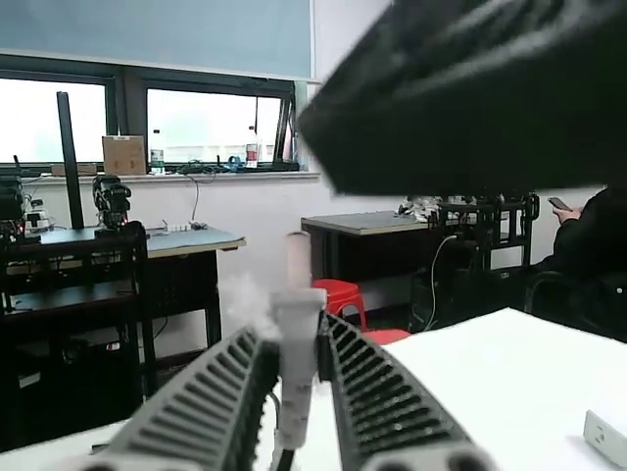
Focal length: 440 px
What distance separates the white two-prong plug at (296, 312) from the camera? 0.12 metres
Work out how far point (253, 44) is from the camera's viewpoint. 1.75 metres
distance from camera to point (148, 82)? 1.67 metres
